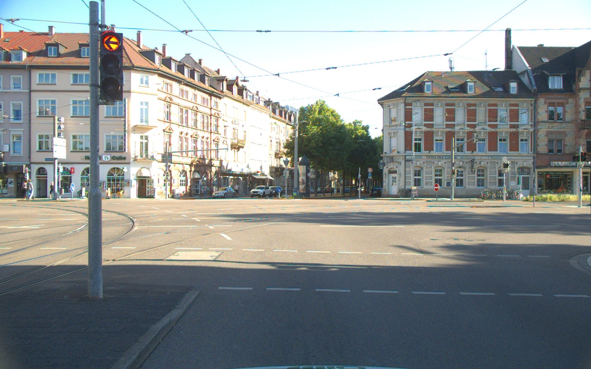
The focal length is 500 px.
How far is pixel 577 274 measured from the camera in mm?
8642

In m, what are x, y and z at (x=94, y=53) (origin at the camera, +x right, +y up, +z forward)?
(-2.53, 1.50, 6.09)

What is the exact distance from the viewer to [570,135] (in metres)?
58.3

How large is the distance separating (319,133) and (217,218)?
1961 inches

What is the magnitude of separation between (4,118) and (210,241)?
55.5 m

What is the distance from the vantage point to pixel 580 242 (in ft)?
42.9

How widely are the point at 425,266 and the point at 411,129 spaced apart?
50.2 metres

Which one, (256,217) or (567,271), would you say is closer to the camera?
(567,271)

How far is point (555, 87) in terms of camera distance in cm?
5847

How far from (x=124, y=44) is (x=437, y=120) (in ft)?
182

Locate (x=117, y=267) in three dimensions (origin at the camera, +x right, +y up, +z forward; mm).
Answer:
(-3070, -1378, 8326)

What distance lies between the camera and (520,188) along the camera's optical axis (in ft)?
191

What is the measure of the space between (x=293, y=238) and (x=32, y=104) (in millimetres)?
54503

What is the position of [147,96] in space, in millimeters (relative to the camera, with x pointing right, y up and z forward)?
(-17848, 9433, 58048)

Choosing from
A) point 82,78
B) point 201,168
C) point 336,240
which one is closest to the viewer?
point 336,240

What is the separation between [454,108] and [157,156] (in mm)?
35330

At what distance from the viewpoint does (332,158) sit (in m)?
74.4

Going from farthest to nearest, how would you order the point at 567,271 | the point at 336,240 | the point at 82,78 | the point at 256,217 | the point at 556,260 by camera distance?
the point at 82,78 → the point at 256,217 → the point at 336,240 → the point at 556,260 → the point at 567,271

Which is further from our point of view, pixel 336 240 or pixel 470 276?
pixel 336 240

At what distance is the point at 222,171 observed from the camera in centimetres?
7647

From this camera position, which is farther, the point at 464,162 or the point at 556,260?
the point at 464,162

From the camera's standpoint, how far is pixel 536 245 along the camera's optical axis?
1236 cm

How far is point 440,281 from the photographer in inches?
309
